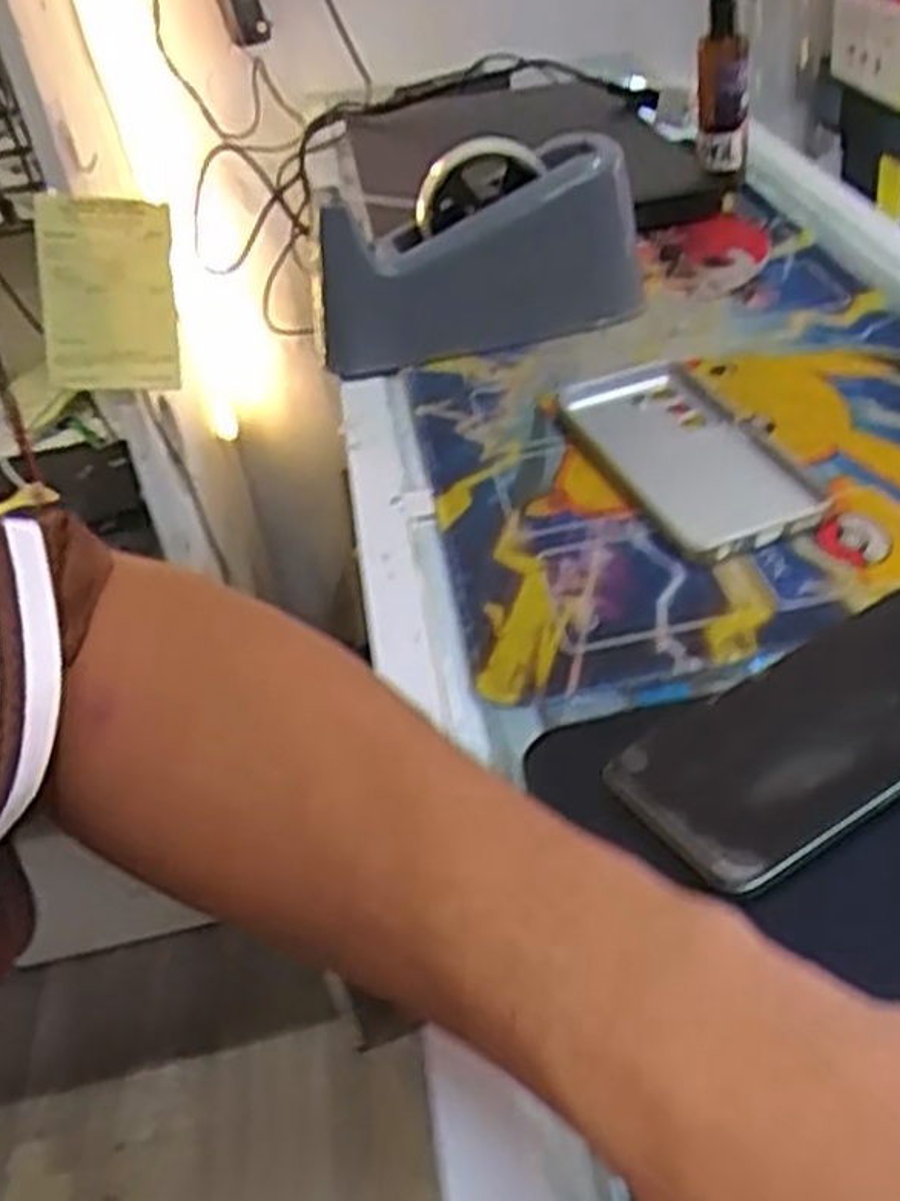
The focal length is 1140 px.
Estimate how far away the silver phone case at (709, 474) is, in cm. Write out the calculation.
Opposite edges: (605, 375), (773, 543)
Physical span ≈ 12.2 cm
Span in the image = sqrt((773 - 605)^2 + (543 - 375)^2) = 238 px
Distance = focal length * physical span / span in the image = 1140 * 12.2 / 238 = 58.4 cm
